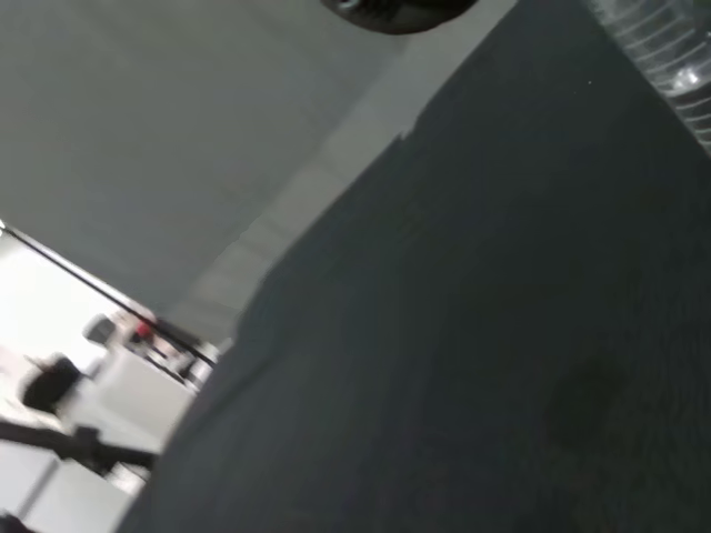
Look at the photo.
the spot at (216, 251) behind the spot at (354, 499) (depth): 184 cm
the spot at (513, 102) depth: 49 cm
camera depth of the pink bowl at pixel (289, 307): not in the image
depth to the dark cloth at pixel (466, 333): 31 cm
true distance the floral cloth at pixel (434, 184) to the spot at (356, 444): floral cloth not found
